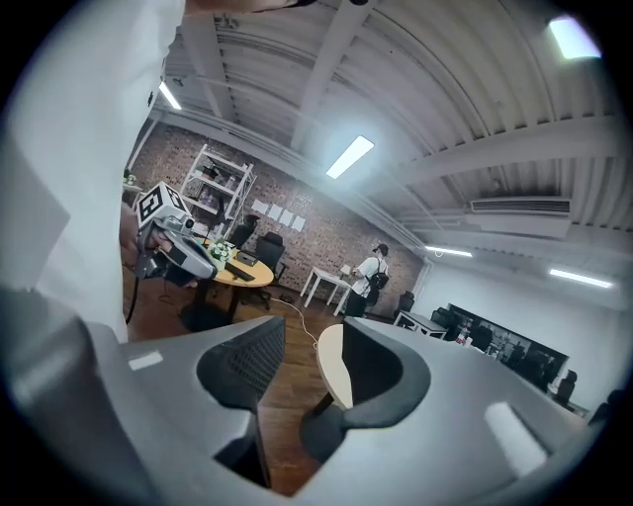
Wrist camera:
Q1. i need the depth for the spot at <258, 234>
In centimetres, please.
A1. 253.6 centimetres.

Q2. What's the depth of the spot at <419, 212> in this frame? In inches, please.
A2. 93.9 inches.

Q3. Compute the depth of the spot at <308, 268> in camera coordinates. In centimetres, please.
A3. 288.6 centimetres.

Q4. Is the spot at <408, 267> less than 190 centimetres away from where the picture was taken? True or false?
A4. False.

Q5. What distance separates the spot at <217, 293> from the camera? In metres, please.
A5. 1.571 metres.

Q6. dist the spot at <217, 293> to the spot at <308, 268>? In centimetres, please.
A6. 167.9 centimetres.

